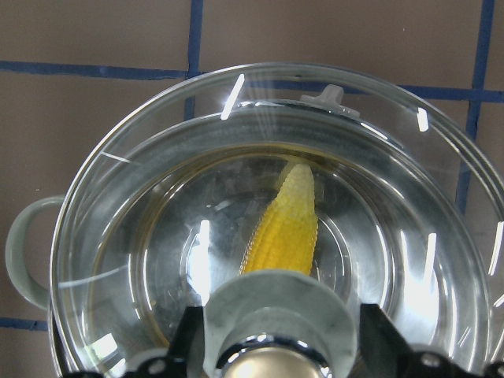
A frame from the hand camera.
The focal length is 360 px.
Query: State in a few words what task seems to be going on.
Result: Handling a pot's glass lid
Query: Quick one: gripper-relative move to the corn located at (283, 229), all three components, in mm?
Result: Using the gripper's own axes, the move from the fingertips to the corn located at (283, 229) is 7 mm to the right, 25 mm up and 81 mm forward.
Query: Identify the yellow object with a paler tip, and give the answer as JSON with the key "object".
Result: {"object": "corn"}
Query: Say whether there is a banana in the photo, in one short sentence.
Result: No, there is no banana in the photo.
